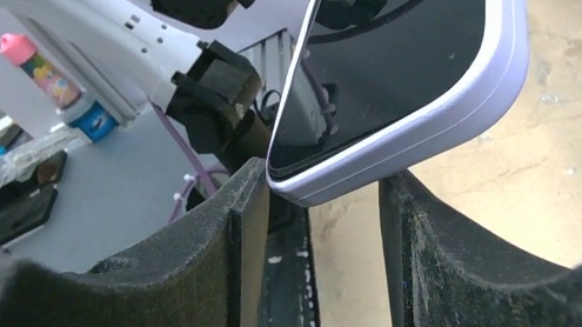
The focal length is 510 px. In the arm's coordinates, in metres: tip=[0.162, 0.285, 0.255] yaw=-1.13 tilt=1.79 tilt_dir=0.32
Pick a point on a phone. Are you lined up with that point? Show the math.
Phone: at (408, 73)
Going straight down, the gripper lands at: (323, 168)
Offset right in the image ≈ 0.037 m
Offset up in the image ≈ -0.021 m, ignoring height (the point only appears above the landing spot because of the viewpoint)
Image right, in the arm's axes = (cos(yaw), sin(yaw)) = (cos(-1.13), sin(-1.13)) = (0.427, -0.904)
Image up, in the arm's axes = (-sin(yaw), cos(yaw)) = (0.904, 0.427)
Move = offset right × image right + offset up × image up = 0.037 × (0.427, -0.904) + (-0.021) × (0.904, 0.427) = (-0.003, -0.042) m
Target = tip + move = (0.162, 0.285) + (-0.003, -0.042) = (0.159, 0.243) m
Distance to move = √((-0.003)² + (-0.042)²) = 0.042 m
Lined up (within 0.02 m)? 0.042 ≥ 0.02, so no
